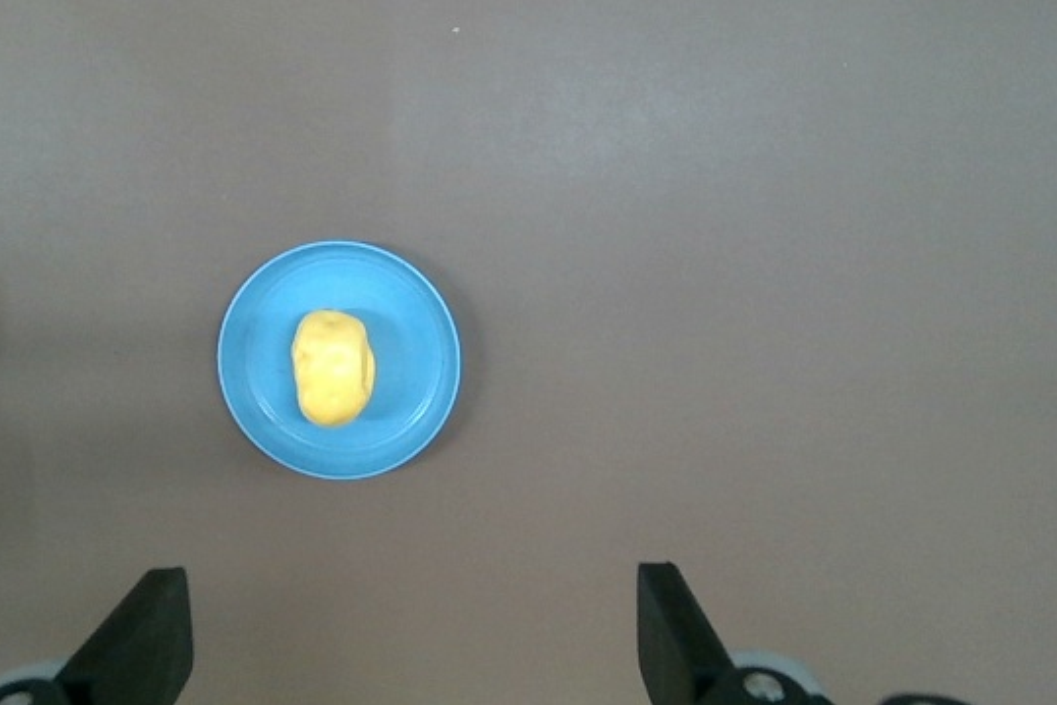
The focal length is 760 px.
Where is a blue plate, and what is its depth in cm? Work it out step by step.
Position in the image: (362, 279)
Opposite edges: (219, 360), (460, 360)
Apparent size = 460 − 219 = 241 px
Physical size ≈ 19.9 cm
Depth = focal length × physical size / apparent size = 760 × 19.9 / 241 = 62.8 cm
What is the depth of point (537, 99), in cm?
61.2
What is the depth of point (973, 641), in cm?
67.3
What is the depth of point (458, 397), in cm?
64.7
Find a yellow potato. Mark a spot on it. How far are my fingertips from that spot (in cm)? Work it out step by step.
Where the fingertips would meet: pixel (414, 578), depth ≈ 16.4 cm
Yellow potato: pixel (334, 366), depth ≈ 58.5 cm
Forward = object depth − fingertip depth = 58.5 − 16.4 = 42.1 cm
Right of the fingertips ≈ -8.9 cm
Down from the fingertips ≈ -1.0 cm
Total distance = √(forward² + right² + down²) = √(42.1² + (-8.9)² + (-1.0)²) = 43.0 cm
